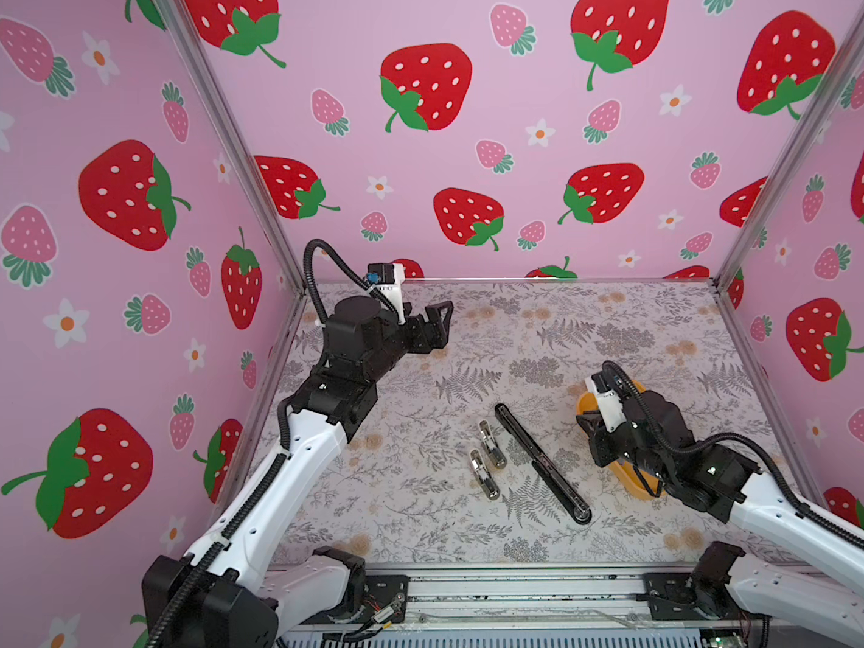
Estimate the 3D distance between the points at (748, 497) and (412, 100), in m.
0.888
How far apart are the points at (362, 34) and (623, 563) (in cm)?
106.8
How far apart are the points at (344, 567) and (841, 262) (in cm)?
102.7
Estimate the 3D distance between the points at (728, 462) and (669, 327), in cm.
62.9
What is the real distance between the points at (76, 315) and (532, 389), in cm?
79.9
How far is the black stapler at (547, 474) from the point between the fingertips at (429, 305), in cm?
40.9
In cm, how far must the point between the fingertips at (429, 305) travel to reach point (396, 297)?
10.6
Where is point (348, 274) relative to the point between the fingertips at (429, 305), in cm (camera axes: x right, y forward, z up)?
-9.3, -14.5, 3.7
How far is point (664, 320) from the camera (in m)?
1.157
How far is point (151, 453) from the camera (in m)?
0.729
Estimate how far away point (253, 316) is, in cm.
104.6
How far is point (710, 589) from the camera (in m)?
0.658
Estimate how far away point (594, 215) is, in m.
1.116
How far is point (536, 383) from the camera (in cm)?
103.4
